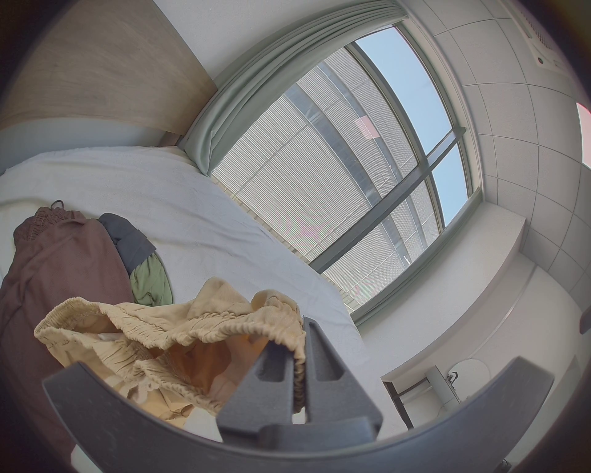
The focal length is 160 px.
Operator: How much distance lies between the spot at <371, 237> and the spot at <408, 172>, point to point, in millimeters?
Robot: ~837 millimeters
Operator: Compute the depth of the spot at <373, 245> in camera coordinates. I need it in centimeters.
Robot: ~160 centimeters
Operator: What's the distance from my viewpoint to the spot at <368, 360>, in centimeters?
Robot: ~89 centimeters
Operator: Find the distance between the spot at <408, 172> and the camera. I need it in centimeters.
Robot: ~143 centimeters
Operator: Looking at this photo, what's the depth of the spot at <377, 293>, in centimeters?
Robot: ~182 centimeters
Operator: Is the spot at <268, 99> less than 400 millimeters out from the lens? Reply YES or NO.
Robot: NO
